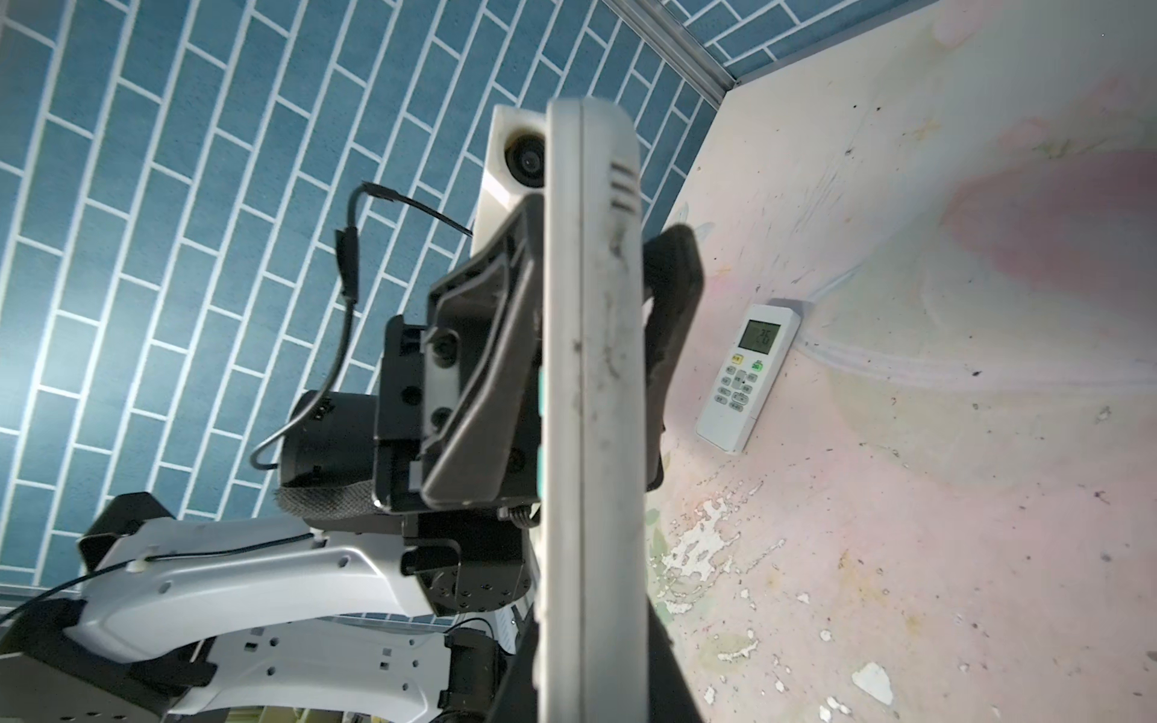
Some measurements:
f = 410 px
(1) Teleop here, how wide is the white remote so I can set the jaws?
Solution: ~5.0 cm
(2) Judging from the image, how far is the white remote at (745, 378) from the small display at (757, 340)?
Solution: ~3.5 cm
